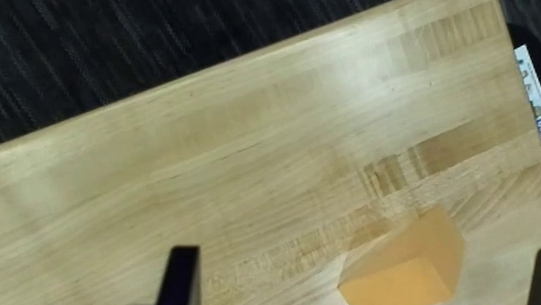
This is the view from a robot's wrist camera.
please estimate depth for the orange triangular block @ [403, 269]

42.1 centimeters

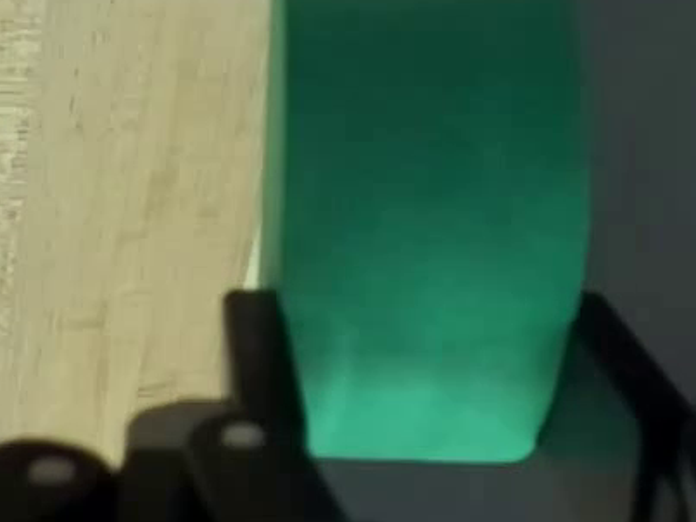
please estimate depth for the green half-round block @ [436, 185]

16.5 centimeters

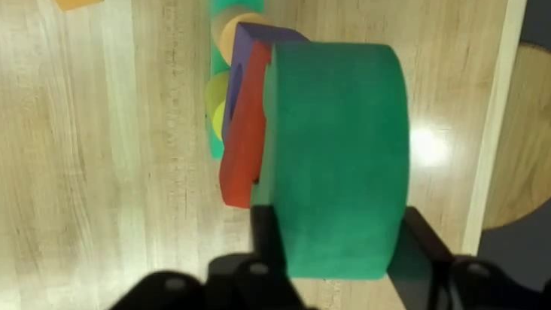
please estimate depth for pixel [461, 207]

62.8 centimeters

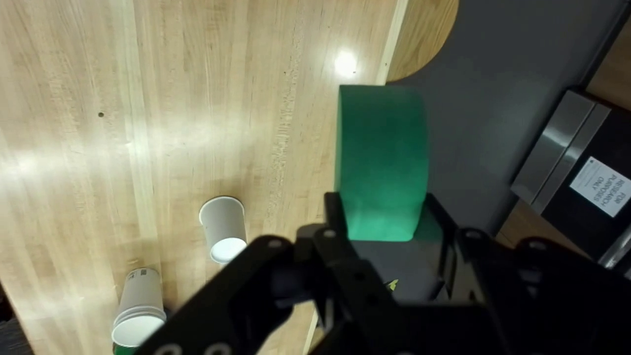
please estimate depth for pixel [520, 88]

232.7 centimeters

